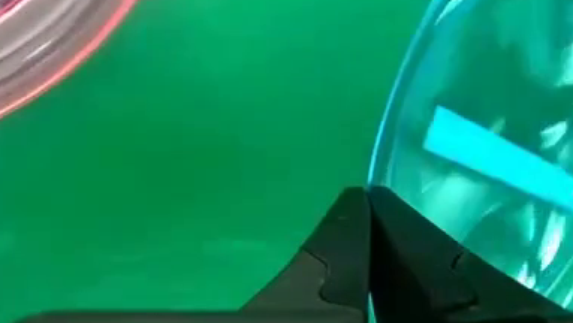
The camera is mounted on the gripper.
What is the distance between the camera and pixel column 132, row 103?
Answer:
I'd estimate 0.139m.
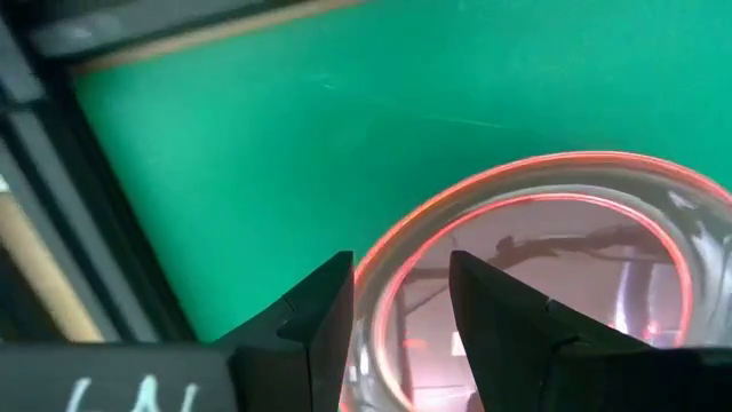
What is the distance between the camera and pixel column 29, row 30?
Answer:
I'd estimate 0.125m.
